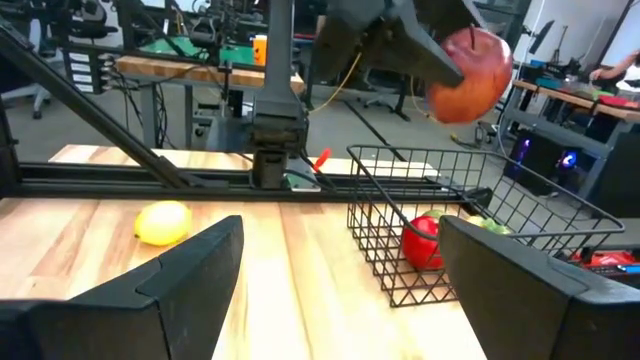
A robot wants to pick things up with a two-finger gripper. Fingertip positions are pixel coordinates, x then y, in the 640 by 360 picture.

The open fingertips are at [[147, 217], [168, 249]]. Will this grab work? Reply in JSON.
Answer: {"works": true}

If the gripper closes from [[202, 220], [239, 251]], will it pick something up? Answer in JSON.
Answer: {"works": false, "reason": "misses"}

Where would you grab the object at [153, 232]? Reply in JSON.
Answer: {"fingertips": [[125, 240], [201, 223]]}

